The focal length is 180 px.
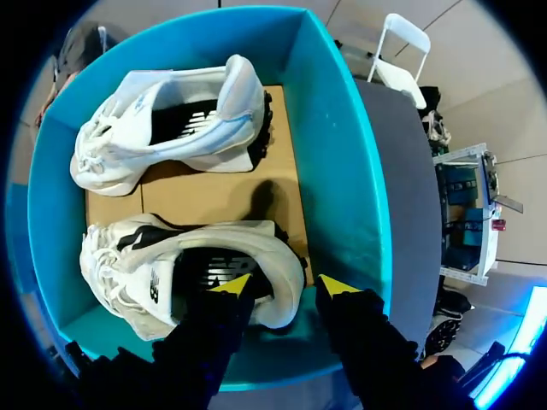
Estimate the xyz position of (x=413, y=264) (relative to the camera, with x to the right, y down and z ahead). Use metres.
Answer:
(0.235, 0.100, 0.261)

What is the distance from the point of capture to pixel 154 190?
0.185 metres

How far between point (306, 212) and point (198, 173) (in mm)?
138

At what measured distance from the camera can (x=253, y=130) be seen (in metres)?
0.142

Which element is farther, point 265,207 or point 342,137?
point 265,207

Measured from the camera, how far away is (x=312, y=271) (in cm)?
21.5

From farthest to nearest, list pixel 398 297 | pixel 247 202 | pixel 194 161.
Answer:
pixel 398 297 → pixel 247 202 → pixel 194 161

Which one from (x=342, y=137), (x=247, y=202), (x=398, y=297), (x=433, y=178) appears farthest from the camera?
(x=433, y=178)

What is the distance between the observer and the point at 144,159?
10.5cm

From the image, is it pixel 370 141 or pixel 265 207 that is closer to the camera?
pixel 370 141

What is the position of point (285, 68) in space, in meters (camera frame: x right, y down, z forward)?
(-0.001, -0.182, 0.179)

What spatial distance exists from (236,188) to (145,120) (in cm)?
13.1

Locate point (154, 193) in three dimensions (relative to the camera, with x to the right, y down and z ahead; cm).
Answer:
(-16.8, -2.1, 18.5)

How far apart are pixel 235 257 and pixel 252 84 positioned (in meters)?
0.148

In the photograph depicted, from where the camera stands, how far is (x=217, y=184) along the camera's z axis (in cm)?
20.1

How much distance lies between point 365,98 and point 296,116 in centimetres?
17.9

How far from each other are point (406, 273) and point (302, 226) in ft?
0.729

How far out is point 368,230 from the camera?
100mm

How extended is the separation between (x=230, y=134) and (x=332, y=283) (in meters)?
0.126

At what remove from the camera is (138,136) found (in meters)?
0.091

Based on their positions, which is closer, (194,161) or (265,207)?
(194,161)

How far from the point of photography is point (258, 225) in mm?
177

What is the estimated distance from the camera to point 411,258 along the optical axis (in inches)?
10.23
